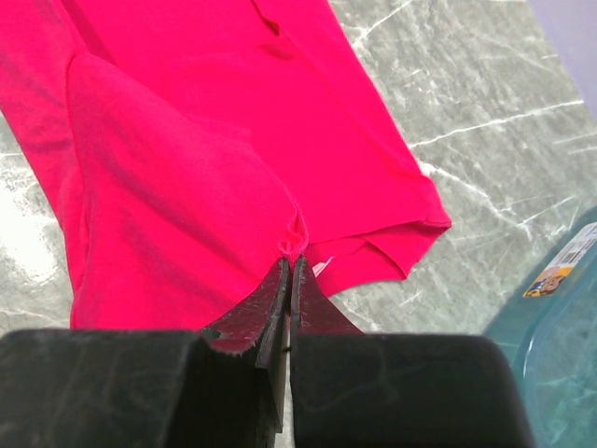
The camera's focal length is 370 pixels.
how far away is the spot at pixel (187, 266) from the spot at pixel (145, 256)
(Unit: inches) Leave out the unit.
1.2
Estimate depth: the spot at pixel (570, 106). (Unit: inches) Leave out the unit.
18.1
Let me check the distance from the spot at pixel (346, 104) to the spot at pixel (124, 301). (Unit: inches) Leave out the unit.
9.8
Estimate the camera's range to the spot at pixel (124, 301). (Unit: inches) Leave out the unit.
9.6
